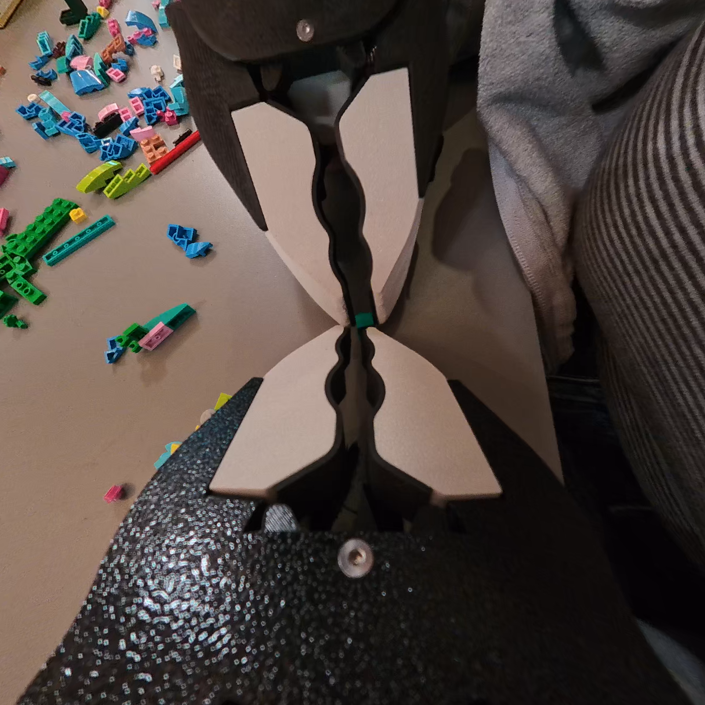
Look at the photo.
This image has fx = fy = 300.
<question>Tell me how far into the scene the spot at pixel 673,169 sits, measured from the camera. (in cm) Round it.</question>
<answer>Around 9 centimeters.</answer>
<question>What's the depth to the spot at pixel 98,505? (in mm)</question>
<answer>Around 140 millimeters.</answer>
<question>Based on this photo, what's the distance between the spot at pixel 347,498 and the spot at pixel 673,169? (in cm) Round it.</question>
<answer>Around 16 centimeters.</answer>
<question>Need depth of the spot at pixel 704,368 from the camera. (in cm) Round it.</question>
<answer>Around 9 centimeters.</answer>
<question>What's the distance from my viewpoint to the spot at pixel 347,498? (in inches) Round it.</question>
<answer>Around 5 inches.</answer>
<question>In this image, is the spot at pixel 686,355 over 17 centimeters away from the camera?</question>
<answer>No.</answer>
